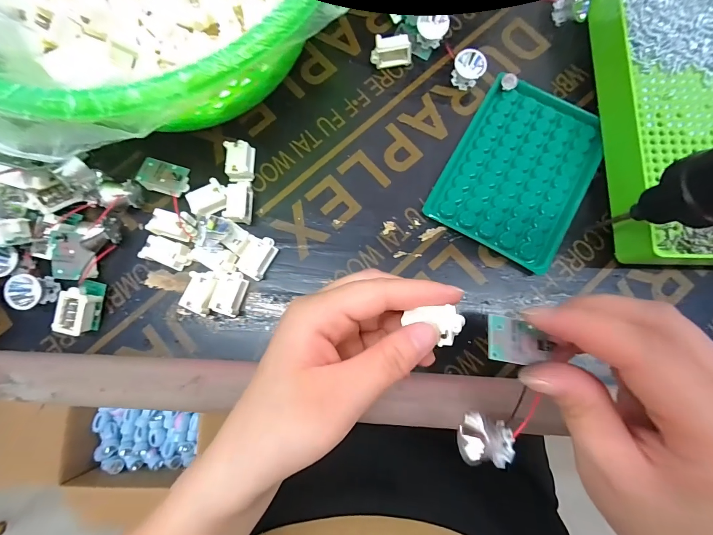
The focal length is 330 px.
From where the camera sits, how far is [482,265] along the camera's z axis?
9.34 inches

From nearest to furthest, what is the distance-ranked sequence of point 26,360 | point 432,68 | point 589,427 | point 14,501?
point 589,427 → point 26,360 → point 432,68 → point 14,501

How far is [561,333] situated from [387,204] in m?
0.147

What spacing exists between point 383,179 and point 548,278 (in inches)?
5.39

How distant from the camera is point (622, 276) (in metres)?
0.235

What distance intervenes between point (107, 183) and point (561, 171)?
0.322 m

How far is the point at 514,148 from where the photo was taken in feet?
0.817

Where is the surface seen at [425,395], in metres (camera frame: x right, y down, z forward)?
(0.044, 0.081, 0.212)

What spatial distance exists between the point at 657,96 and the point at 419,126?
0.173 meters

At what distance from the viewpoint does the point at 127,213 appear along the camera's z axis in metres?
0.246

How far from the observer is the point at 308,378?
14.5 centimetres

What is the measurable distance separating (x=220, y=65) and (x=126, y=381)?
197mm

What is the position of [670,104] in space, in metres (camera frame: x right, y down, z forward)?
(0.228, -0.118, 0.242)

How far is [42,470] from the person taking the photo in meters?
1.148

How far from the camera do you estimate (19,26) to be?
184 millimetres

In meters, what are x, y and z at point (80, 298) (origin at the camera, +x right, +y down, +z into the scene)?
(-0.178, 0.020, 0.216)

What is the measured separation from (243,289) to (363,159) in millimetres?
129

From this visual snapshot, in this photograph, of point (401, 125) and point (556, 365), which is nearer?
point (556, 365)

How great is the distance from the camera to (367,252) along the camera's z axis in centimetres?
24.0

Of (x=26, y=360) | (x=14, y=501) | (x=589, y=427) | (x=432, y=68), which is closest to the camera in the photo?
(x=589, y=427)

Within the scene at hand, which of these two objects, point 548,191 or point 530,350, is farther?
point 548,191

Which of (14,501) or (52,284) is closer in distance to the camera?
(52,284)

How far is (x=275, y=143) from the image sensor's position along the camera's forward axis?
25.6 cm
